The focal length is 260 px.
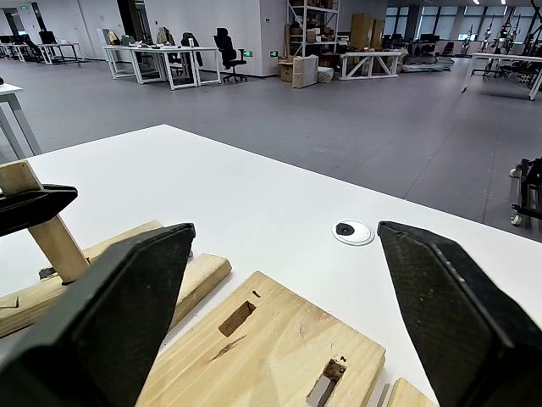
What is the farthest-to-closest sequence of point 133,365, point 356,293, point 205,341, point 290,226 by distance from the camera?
point 290,226 > point 356,293 > point 205,341 > point 133,365

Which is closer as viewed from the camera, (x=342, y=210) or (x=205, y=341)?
(x=205, y=341)

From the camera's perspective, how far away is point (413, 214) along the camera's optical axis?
15.49 inches

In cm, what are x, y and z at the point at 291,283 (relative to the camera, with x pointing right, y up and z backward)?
(1.2, -7.6, -28.6)

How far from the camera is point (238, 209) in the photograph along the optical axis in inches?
16.10

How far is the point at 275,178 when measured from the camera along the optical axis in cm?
49.9

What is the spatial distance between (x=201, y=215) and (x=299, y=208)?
15.5 centimetres

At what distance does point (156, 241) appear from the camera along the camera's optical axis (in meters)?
0.07

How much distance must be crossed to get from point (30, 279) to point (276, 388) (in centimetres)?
30.4

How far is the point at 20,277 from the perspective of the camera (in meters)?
0.29

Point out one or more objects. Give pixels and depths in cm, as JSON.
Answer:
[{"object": "held crossbar", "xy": [46, 233], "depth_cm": 24.1}]

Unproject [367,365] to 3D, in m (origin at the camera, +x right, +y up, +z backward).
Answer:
(0.062, -0.109, -0.187)

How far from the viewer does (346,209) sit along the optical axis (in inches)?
15.99

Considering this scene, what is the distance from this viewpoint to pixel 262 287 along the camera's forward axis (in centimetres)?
24.9

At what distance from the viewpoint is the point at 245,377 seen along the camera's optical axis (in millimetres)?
182

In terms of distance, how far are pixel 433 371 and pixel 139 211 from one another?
437 millimetres

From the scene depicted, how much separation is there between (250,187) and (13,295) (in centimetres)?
32.8

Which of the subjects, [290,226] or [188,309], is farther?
[290,226]
